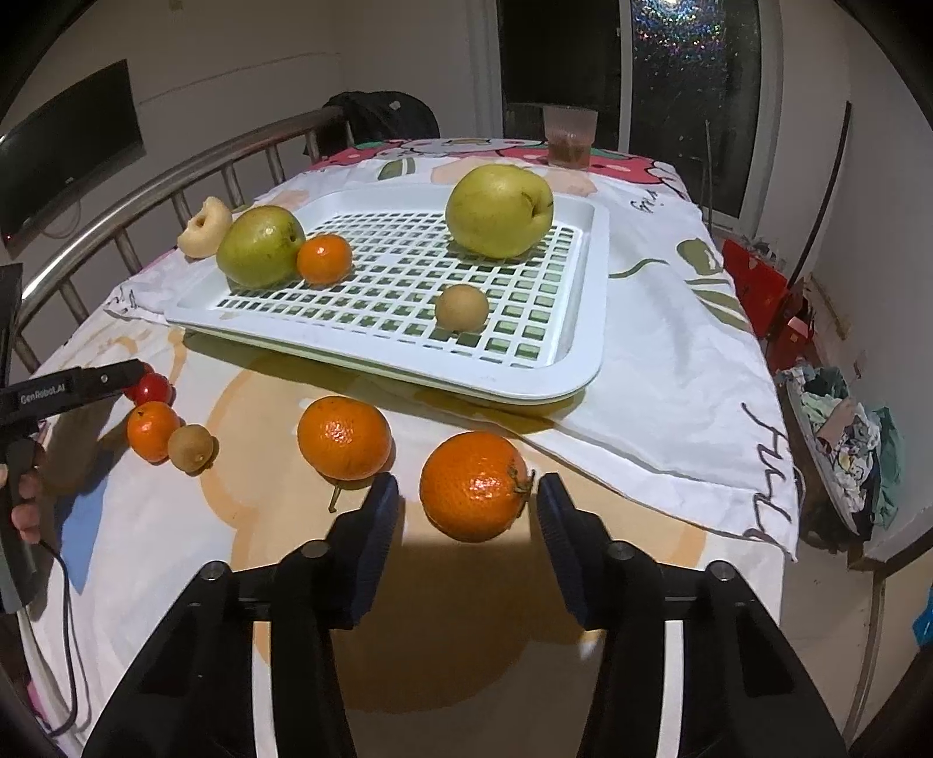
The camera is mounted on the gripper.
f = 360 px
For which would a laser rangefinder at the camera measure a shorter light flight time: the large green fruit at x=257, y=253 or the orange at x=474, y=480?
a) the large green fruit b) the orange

b

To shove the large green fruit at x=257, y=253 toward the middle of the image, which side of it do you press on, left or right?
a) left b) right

a

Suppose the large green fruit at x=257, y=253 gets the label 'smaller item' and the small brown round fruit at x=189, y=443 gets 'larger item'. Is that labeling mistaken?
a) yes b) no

a

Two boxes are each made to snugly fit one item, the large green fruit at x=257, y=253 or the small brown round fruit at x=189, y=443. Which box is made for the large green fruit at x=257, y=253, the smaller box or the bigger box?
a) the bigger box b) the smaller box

a

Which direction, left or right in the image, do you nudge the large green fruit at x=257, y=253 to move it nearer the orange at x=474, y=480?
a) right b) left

a

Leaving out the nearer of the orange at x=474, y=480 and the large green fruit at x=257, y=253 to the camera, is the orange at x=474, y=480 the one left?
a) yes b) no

b

